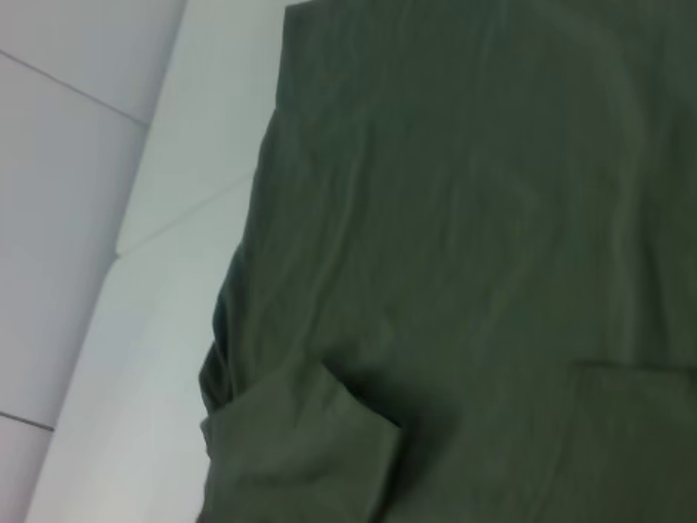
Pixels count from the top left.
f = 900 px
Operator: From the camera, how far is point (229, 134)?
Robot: 860 millimetres.
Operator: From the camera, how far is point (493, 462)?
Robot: 394 millimetres.
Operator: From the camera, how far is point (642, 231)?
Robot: 372 millimetres.
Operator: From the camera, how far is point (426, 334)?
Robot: 471 millimetres.
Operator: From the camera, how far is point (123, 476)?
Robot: 759 millimetres.
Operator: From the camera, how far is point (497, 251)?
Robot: 448 millimetres.
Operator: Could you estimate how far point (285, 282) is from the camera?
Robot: 626 millimetres.
